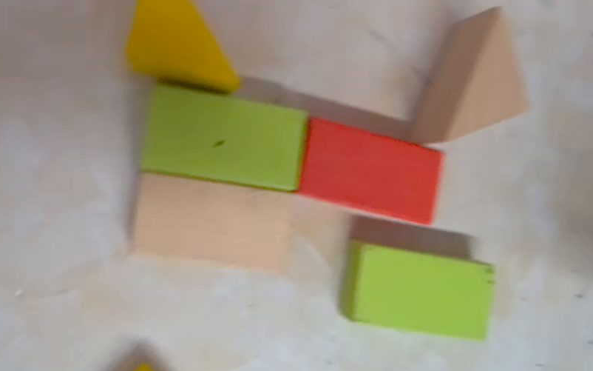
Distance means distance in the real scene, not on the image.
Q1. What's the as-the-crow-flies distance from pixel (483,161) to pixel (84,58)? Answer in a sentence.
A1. My estimate is 7.0 inches.

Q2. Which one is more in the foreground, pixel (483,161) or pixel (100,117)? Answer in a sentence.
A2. It looks like pixel (100,117) is nearer.

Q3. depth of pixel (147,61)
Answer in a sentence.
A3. That's 6.3 inches.

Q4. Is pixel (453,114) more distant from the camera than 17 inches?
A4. No.

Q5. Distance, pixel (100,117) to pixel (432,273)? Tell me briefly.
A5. Best guess: 5.7 inches.

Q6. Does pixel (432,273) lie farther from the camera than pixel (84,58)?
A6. Yes.

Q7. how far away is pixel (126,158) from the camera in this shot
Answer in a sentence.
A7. Pixel (126,158) sits about 7.4 inches away.

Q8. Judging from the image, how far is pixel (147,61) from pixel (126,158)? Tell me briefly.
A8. Estimated: 1.7 inches.

